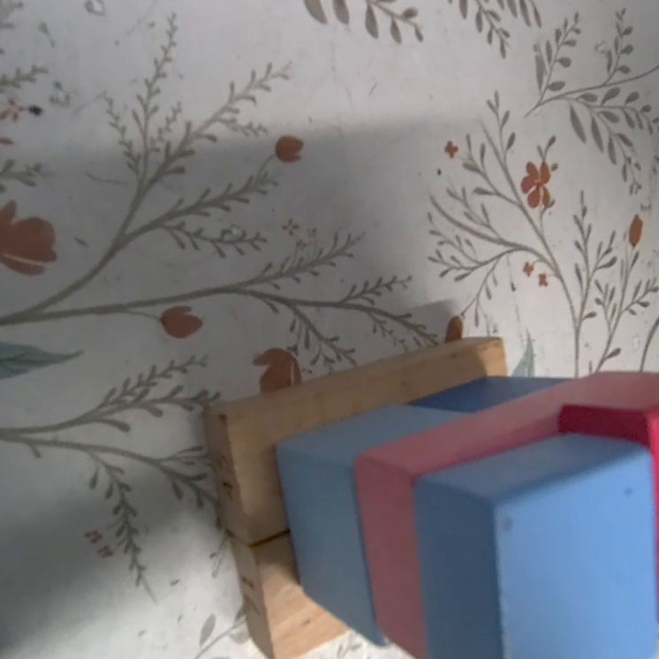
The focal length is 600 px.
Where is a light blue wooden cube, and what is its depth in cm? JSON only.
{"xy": [536, 523], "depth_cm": 7.0}
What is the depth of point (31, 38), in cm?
10.8
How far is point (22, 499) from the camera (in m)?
0.11
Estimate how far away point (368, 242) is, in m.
0.15
